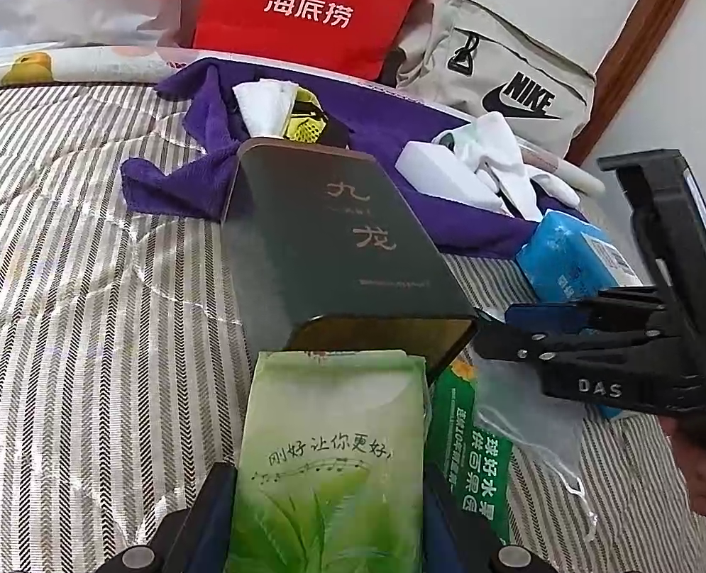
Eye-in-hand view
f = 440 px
Q: distance camera the green tissue pack at (324, 479)
[m] No need to be exact.
A: 0.10m
Q: In terms of depth, which comes first from the camera: pixel (152, 298) or pixel (339, 254)?
A: Pixel (339, 254)
Q: If I'm looking through this camera, how far away is pixel (64, 227) in m? No need to be exact.
A: 0.20m
Q: What's the 3D distance pixel (152, 298) to the green tissue pack at (324, 479) in m? No need to be exact.
A: 0.13m
Q: Could you tell me how far apart pixel (28, 241) and pixel (403, 499) really are in m? No need to be exact.
A: 0.22m
